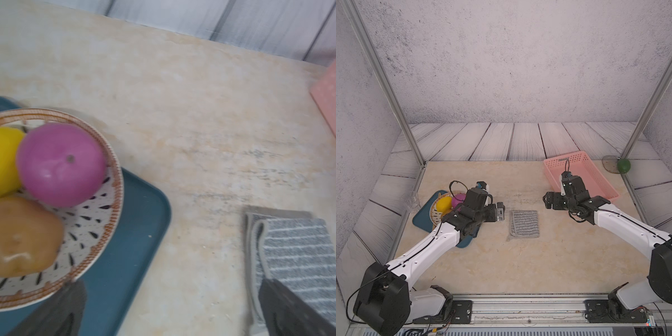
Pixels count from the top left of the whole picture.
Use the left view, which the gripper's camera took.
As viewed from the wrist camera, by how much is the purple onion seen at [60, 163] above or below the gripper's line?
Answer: 16 mm up
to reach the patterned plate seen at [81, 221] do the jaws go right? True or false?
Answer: False
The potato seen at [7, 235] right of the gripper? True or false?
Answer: False
